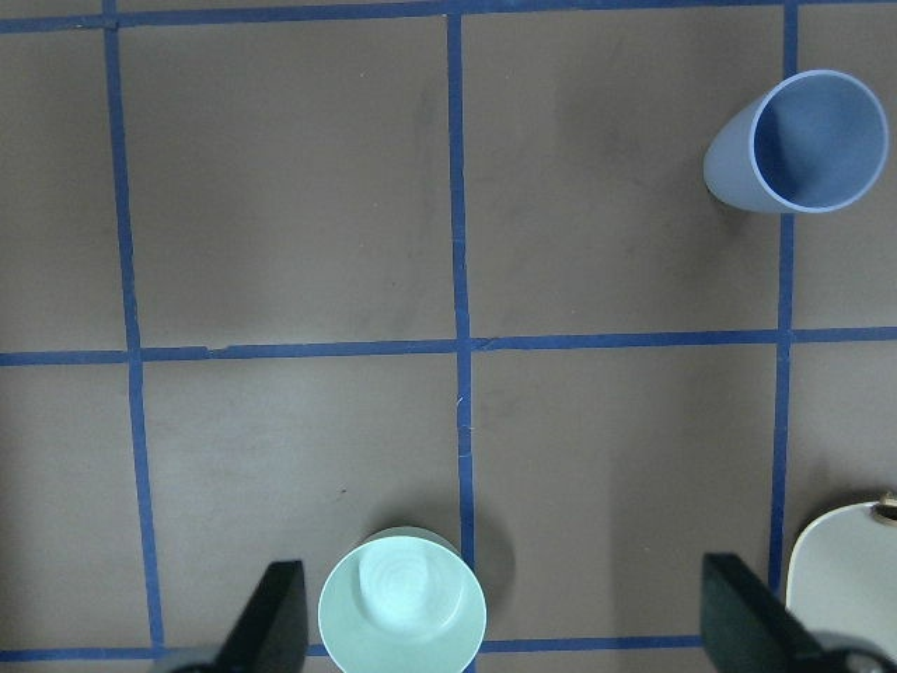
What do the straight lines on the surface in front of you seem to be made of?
Blue adhesive tape
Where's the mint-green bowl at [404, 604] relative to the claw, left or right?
Left.
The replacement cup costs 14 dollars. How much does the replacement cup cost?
The replacement cup costs 14 dollars.
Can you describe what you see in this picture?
I see a brownish-grey surface marked with a grid of blue tape, with a blue cup at the upper right, a mint-green bowl at the bottom, part of a white object with a metal piece at the lower right, and my dark gripper fingers at the bottom edge.
